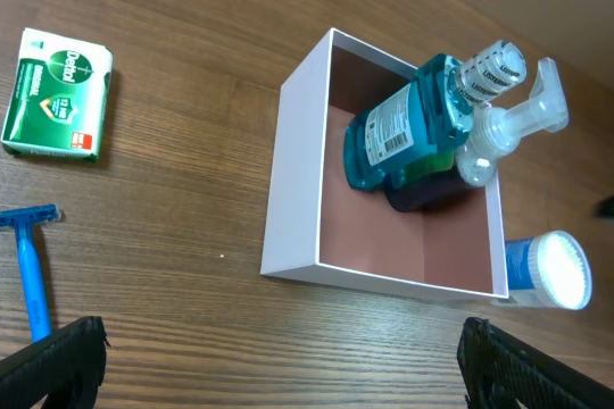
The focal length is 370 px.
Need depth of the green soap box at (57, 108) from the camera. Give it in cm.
24.8
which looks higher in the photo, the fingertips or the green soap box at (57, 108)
The green soap box at (57, 108).
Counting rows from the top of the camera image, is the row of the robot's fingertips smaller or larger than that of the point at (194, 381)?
Smaller.
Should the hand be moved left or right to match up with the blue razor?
left
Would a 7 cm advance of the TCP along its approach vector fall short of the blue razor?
Yes.
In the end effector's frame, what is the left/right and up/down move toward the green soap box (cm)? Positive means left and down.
15.3, -2.2
